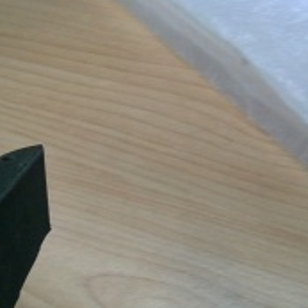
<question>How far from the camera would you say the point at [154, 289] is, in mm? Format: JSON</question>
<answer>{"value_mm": 133}</answer>
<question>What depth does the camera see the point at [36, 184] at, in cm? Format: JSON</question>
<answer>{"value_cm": 9}</answer>
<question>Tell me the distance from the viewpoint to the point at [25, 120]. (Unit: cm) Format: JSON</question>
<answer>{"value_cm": 20}</answer>
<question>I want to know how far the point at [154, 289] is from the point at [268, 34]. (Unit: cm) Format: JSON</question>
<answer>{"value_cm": 17}</answer>
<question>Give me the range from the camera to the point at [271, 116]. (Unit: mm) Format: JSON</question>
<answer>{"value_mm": 184}</answer>
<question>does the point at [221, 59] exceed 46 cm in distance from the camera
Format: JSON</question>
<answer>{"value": false}</answer>
